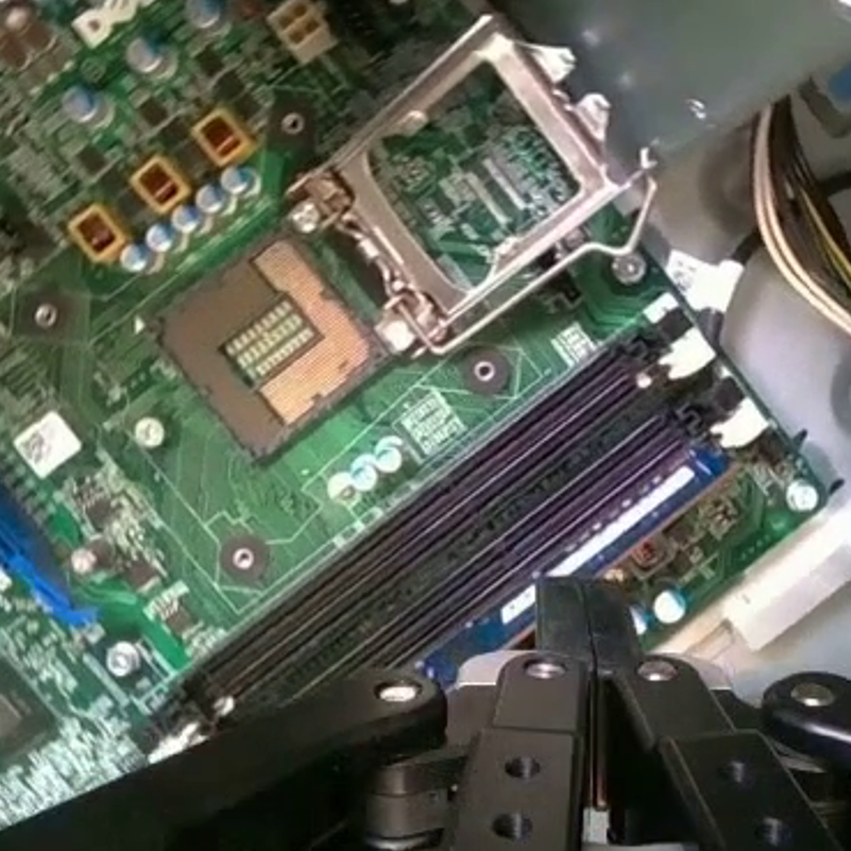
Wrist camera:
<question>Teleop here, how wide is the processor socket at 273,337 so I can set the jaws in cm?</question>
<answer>4.0</answer>
